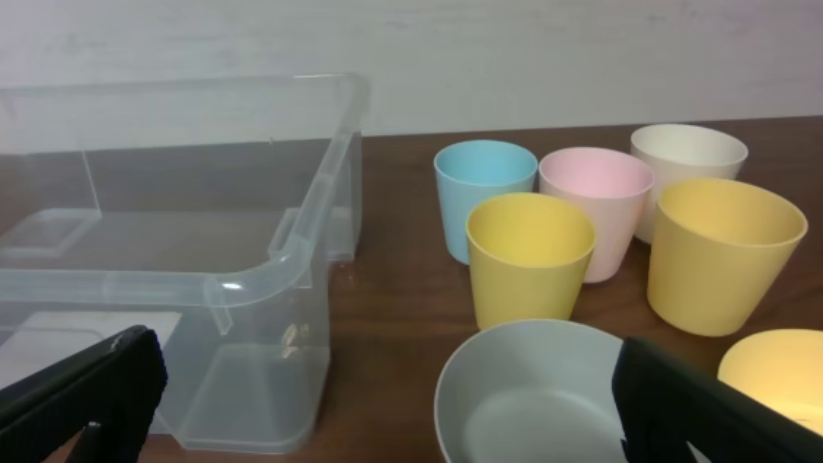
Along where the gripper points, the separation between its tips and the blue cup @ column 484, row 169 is 287 millimetres.
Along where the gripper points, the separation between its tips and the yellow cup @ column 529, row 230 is 205 millimetres.
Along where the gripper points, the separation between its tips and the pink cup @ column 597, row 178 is 261 millimetres.
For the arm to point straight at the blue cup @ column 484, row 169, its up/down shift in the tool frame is 66 millimetres down.
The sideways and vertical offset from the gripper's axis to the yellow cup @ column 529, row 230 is 96 millimetres to the right and 78 millimetres down.
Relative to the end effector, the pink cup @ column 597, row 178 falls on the right.
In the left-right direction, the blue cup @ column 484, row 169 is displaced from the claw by 81 millimetres to the right.
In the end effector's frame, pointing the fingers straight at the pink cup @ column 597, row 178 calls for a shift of 162 millimetres to the right and 63 millimetres down.
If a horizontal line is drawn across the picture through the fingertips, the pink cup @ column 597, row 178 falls above it.
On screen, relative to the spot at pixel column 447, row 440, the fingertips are higher.
